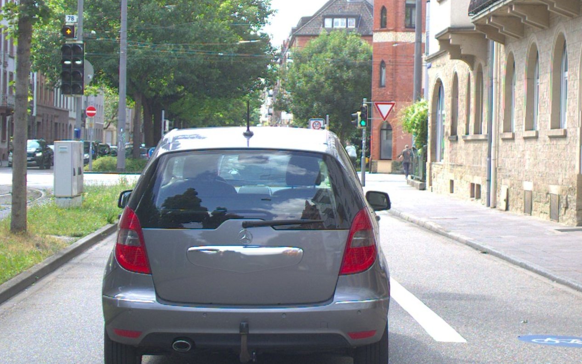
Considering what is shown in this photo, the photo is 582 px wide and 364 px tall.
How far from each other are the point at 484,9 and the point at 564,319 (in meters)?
24.4

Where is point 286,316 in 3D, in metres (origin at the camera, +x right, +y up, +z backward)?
(-0.03, -0.77, -9.10)

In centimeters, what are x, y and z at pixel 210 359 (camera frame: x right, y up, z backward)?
(-47, -102, -918)

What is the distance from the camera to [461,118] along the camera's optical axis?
1921 inches

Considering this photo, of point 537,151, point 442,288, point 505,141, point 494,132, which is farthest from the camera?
point 494,132

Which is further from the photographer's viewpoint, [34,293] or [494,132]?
[494,132]

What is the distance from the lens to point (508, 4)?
34.6 metres

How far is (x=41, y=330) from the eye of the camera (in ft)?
41.1

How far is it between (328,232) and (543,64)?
2669cm

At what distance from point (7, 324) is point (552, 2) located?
21420 millimetres

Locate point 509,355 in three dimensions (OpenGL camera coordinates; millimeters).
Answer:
(1603, -1266, -11600)

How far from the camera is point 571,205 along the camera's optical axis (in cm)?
3123

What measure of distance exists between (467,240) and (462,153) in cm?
2137

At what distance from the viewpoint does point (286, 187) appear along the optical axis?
908 centimetres

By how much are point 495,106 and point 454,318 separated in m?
29.5

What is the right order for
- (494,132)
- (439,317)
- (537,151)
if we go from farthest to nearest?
1. (494,132)
2. (537,151)
3. (439,317)

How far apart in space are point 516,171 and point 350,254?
2935cm

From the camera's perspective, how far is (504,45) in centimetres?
4005

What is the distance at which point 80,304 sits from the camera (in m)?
14.7

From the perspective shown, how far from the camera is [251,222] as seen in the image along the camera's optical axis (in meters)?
9.10

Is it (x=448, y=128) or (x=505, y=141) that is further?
(x=448, y=128)

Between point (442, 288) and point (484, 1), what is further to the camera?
point (484, 1)

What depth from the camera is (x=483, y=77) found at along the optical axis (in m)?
44.7
